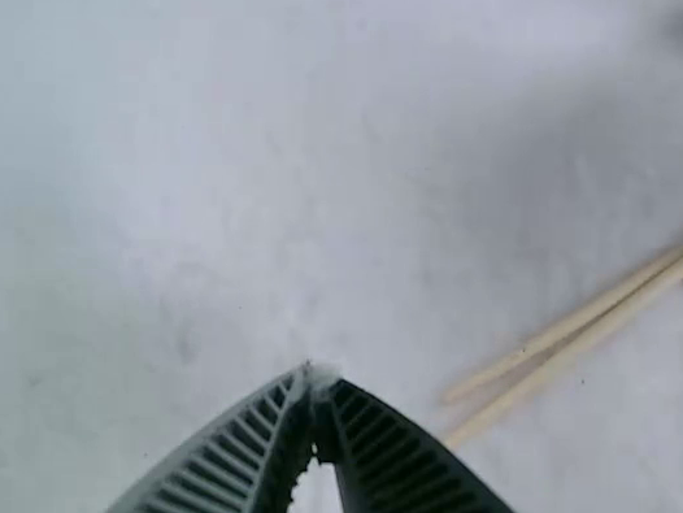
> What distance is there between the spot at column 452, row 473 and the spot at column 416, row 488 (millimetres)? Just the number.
7
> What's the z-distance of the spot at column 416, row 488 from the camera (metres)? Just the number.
0.093
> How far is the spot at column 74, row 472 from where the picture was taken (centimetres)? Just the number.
20.0
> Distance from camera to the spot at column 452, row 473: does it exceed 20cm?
no
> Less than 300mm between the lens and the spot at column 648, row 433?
yes
